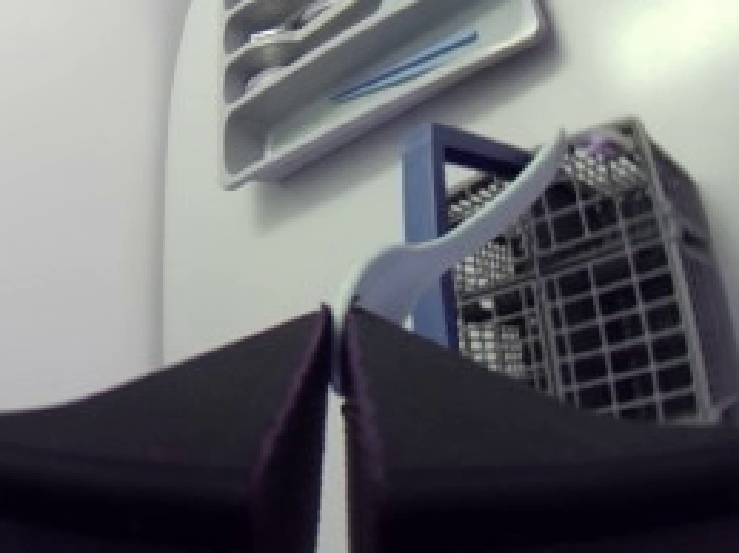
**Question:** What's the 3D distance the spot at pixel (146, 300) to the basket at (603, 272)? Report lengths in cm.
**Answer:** About 64 centimeters

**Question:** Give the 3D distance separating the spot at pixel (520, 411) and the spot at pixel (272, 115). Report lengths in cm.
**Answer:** About 64 centimeters

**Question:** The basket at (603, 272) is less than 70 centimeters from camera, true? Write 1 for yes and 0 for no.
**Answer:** 1

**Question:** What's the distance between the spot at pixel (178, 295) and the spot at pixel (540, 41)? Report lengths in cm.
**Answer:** About 52 centimeters

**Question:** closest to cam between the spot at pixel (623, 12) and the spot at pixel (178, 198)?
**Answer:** The spot at pixel (623, 12)

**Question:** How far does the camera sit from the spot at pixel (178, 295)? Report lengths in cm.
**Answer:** About 78 centimeters

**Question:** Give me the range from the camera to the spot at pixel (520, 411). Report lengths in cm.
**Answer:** About 6 centimeters

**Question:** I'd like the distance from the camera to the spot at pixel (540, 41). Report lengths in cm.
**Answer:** About 47 centimeters

